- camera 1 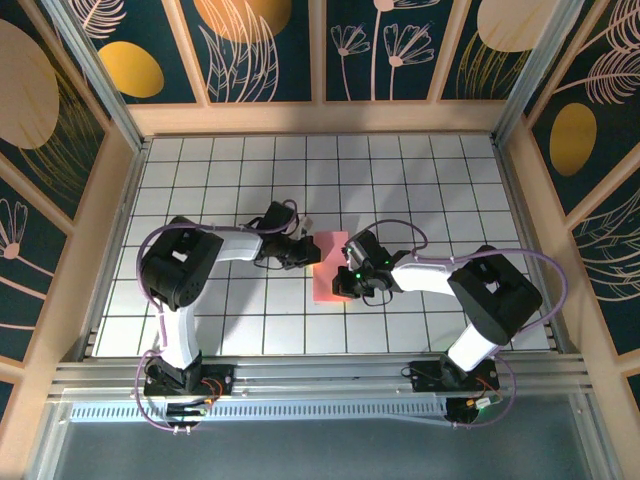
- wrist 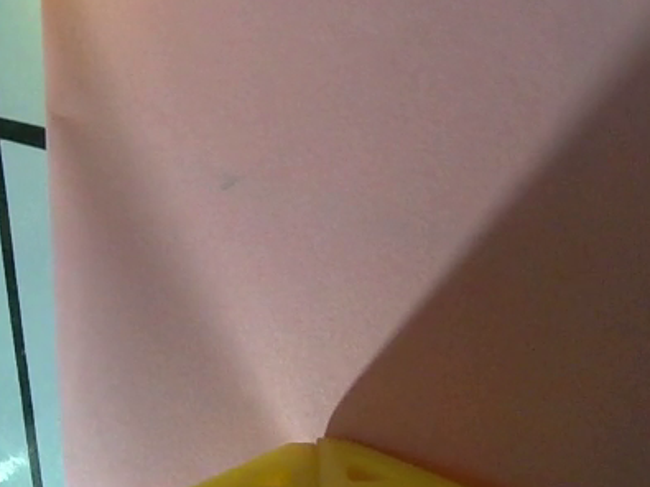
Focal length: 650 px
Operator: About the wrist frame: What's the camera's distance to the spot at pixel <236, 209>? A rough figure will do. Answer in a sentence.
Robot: In camera coordinates, the spot at pixel <236, 209> has a depth of 89 mm.
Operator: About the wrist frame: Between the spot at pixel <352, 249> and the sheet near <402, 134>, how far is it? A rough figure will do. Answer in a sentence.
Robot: Measured in 3D, the distance from the sheet near <402, 134> to the spot at pixel <352, 249> is 16 mm.
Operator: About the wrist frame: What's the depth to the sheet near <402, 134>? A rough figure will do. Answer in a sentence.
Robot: The range from the camera to the sheet near <402, 134> is 73 mm.
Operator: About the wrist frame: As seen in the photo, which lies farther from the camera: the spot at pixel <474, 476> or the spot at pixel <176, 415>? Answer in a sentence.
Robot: Out of the spot at pixel <474, 476> and the spot at pixel <176, 415>, the one further from the camera is the spot at pixel <176, 415>.
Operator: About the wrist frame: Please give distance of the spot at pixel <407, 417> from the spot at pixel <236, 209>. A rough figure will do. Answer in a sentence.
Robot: Going straight from the spot at pixel <407, 417> to the spot at pixel <236, 209> covers 36 mm.
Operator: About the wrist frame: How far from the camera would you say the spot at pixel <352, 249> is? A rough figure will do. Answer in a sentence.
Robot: The distance between the camera and the spot at pixel <352, 249> comes out to 81 mm.
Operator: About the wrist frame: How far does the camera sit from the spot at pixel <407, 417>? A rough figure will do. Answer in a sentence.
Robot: The z-distance from the camera to the spot at pixel <407, 417> is 84 mm.
